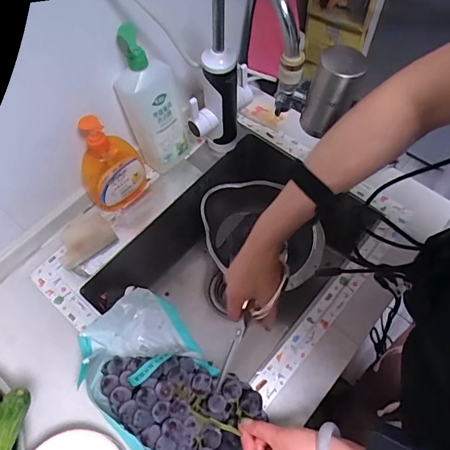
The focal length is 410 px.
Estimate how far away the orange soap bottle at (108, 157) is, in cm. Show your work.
Endpoints: (96, 116), (105, 211)
Physical size: about 16.1 cm
Apparent size = sqrt((105 - 96)^2 + (211 - 116)^2) = 95 px
Depth = focal length * physical size / apparent size = 410 * 16.1 / 95 = 69.5 cm
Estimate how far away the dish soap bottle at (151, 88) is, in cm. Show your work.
Endpoints: (121, 25), (175, 163)
Physical size: about 25.0 cm
Apparent size = sqrt((175 - 121)^2 + (163 - 25)^2) = 148 px
Depth = focal length * physical size / apparent size = 410 * 25.0 / 148 = 69.3 cm
